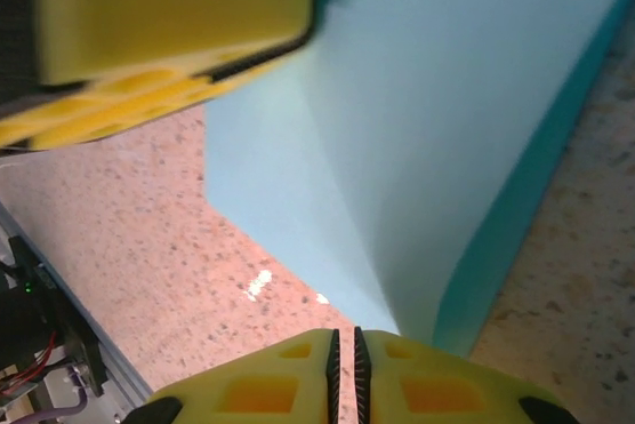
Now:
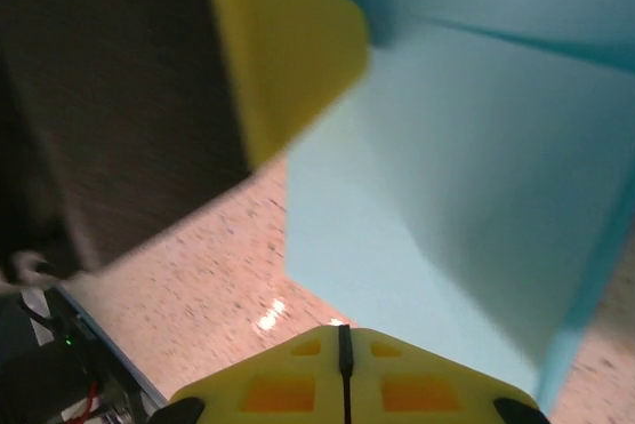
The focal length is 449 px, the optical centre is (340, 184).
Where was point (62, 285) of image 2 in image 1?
[26, 232]
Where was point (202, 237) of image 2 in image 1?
[137, 170]
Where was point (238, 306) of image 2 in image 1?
[174, 248]
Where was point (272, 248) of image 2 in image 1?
[201, 179]
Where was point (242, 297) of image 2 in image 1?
[177, 238]
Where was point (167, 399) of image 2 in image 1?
[123, 354]
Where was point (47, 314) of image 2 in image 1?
[12, 263]
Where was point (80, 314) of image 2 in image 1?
[42, 263]
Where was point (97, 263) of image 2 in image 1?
moved
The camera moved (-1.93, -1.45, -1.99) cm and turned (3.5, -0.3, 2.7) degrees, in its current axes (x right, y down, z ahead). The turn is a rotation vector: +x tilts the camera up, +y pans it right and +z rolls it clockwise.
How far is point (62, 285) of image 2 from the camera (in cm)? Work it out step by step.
Match in image 1: (26, 232)
Lens distortion: small
Without the rotation = (26, 232) rotated by (-3.5, 0.3, -2.7) degrees = (30, 275)
Parallax in x = 30 - 62 = -32 px
Pixels from centre = 30 - 340 = -310 px
Depth = (focal length * move right - pixels from centre * move ahead) / parallax = (449 * (-1.93) - (-310) * (-1.99)) / (-32) = (-866.57 - 616.9) / (-32) = -1483.47 / (-32) = 46.4 cm
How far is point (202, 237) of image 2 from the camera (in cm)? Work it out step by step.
Match in image 1: (137, 170)
Lens distortion: small
Without the rotation = (137, 170) rotated by (-3.5, 0.3, -2.7) degrees = (140, 207)
Parallax in x = 140 - 202 = -62 px
Pixels from centre = 140 - 340 = -200 px
Depth = (focal length * move right - pixels from centre * move ahead) / parallax = (449 * (-1.93) - (-200) * (-1.99)) / (-62) = (-866.57 - 398) / (-62) = -1264.57 / (-62) = 20.4 cm
